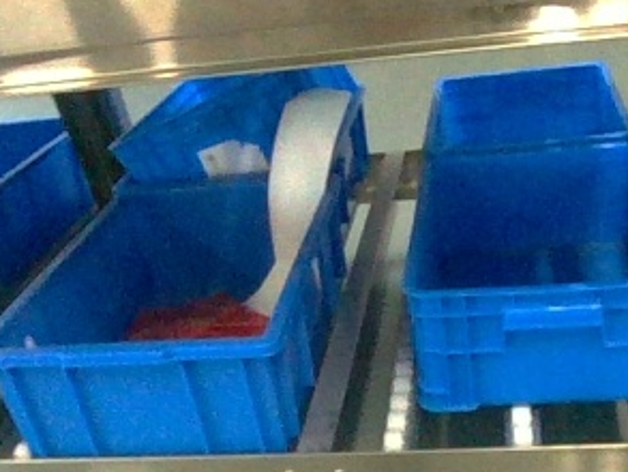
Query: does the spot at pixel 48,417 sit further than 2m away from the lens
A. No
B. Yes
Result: A
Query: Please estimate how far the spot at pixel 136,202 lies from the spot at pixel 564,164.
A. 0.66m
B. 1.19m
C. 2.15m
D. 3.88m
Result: A
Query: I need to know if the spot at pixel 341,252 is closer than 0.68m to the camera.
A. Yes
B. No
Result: B
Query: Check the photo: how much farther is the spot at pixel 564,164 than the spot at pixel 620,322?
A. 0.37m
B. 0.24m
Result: A
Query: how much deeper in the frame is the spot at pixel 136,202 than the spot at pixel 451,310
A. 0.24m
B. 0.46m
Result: B
